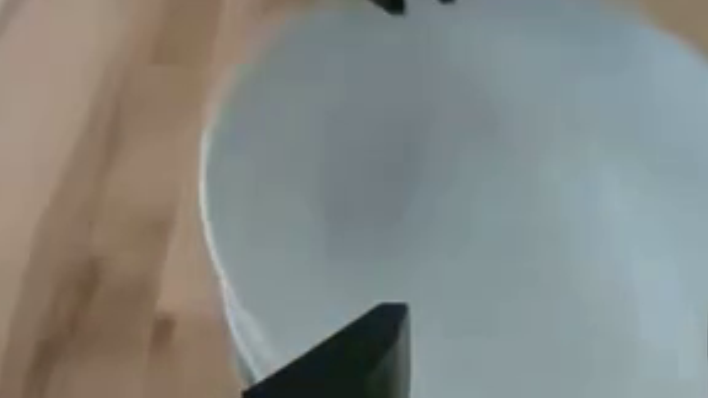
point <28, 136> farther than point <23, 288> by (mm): 71
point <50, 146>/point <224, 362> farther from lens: point <50, 146>
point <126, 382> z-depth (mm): 330
